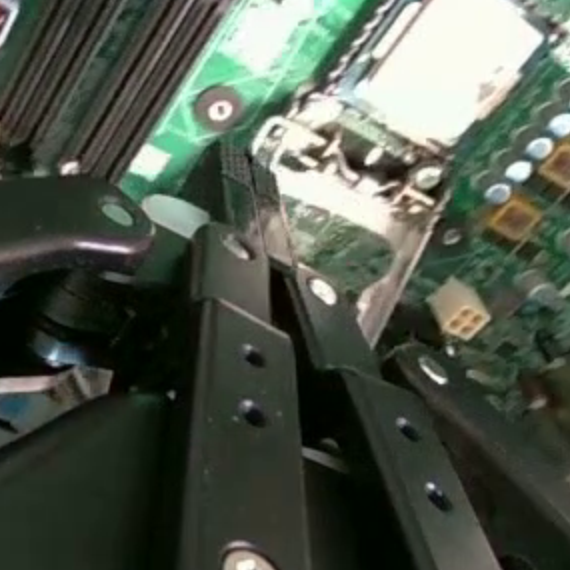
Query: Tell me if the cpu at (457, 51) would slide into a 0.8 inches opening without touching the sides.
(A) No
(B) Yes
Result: A
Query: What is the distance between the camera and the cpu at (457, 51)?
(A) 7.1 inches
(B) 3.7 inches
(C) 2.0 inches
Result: A
